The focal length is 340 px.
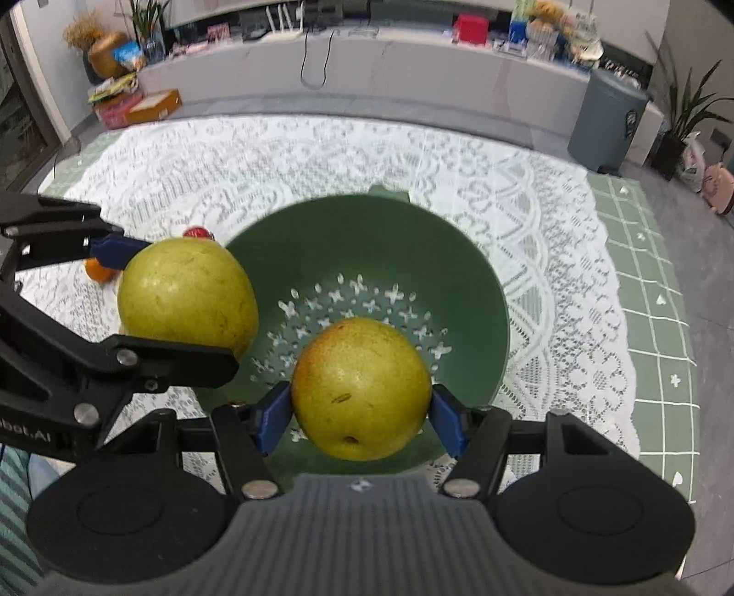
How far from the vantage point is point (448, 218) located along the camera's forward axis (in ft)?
1.12

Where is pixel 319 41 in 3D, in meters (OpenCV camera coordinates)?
(-0.185, -1.163, 1.149)

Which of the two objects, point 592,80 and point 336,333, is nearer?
point 336,333

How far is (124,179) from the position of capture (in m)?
0.44

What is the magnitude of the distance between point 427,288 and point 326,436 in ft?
0.55

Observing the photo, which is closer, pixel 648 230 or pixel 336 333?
pixel 336 333

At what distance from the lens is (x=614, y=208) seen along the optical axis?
35.3 centimetres

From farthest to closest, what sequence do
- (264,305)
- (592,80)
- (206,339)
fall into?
(592,80) → (264,305) → (206,339)

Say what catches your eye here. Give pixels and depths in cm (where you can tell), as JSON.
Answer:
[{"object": "green strainer bowl", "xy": [481, 293], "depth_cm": 21.1}, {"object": "reddish pear", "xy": [362, 390], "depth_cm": 11.5}, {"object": "lace tablecloth", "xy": [321, 156]}, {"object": "green perforated bowl", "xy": [458, 274], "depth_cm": 22.8}]

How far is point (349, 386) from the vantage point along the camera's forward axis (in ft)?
0.38

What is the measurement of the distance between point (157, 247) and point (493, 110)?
152.2 cm

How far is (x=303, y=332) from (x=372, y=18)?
172.2 centimetres

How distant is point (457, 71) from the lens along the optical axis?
1.13 meters

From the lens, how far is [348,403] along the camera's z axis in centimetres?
11.4

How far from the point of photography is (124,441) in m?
0.07

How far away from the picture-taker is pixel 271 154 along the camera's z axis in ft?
1.40

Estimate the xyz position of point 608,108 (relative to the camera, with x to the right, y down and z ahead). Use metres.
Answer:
(0.884, -0.720, 0.833)

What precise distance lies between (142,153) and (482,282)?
1.992 ft
